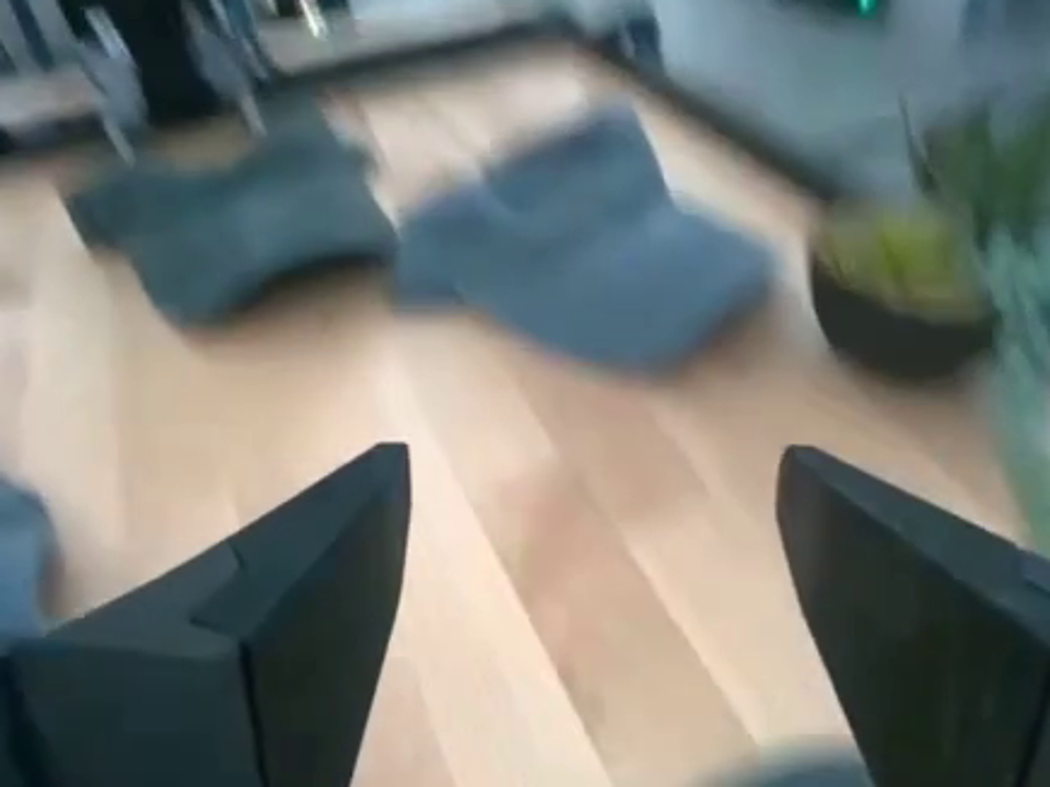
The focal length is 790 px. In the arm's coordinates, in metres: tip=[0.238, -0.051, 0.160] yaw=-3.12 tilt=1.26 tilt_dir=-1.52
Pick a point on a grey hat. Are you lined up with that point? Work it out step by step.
Grey hat: pixel (563, 245)
Going straight down, the gripper lands: below the image
Offset right in the image ≈ -0.003 m
Offset up in the image ≈ 0.291 m
Image right, in the arm's axes = (cos(yaw), sin(yaw)) = (cos(-3.12), sin(-3.12)) = (-1.000, -0.022)
Image up, in the arm's axes = (-sin(yaw), cos(yaw)) = (0.022, -1.000)
Move = offset right * image right + offset up * image up = -0.003 * (-1.000, -0.022) + 0.291 * (0.022, -1.000) = (0.009, -0.291) m
Goal = tip + move = (0.238, -0.051) + (0.009, -0.291) = (0.247, -0.342) m
Distance to move = sqrt(0.009^2 + (-0.291)^2) = 0.291 m
Lined up (within 0.02 m)? 0.291 >= 0.02, so no
